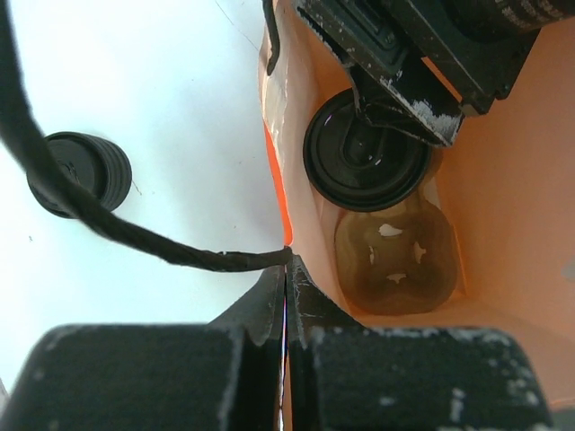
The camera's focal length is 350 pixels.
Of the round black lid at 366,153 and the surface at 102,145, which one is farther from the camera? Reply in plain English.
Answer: The surface at 102,145 is further away.
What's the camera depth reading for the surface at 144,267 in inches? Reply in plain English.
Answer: That's 15.3 inches.
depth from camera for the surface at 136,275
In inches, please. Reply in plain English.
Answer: Roughly 15.3 inches from the viewpoint.
